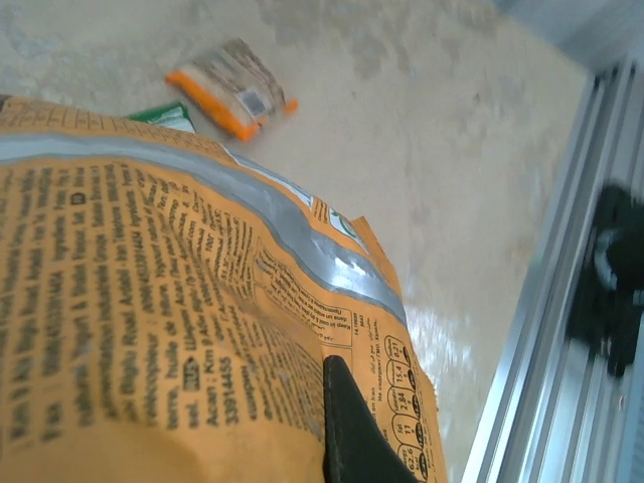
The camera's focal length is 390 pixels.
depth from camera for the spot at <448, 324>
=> 13.4 inches
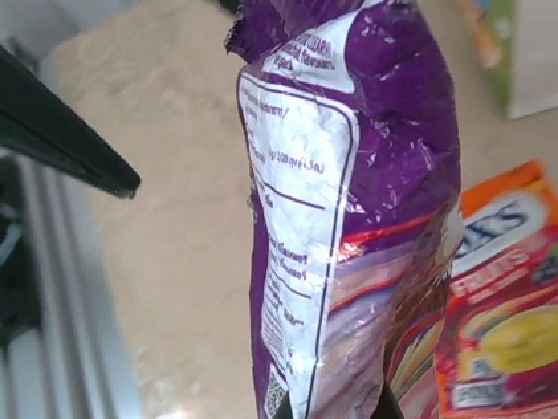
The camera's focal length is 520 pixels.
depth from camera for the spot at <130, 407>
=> 14.1 inches
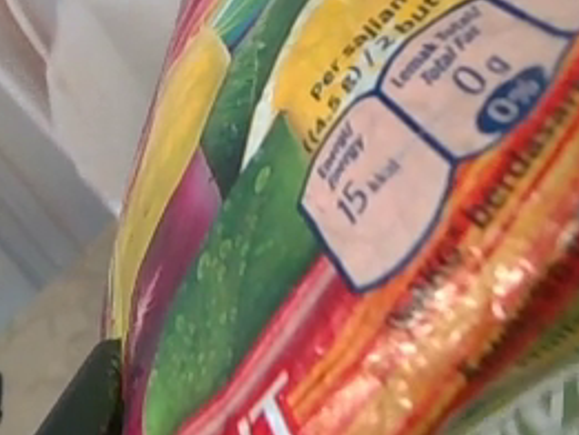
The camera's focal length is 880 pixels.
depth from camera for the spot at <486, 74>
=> 2.4 inches
